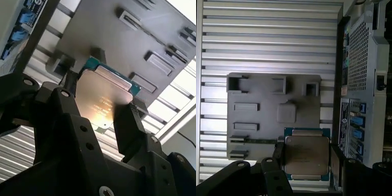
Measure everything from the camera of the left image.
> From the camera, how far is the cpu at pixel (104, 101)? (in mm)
approx. 138 millimeters
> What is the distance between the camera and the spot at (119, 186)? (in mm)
approx. 75 millimeters
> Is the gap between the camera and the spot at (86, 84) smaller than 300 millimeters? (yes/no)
yes
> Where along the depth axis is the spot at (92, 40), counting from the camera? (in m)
approx. 0.348 meters
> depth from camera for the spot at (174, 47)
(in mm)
approx. 357 millimeters
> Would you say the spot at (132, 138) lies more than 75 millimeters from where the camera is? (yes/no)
yes
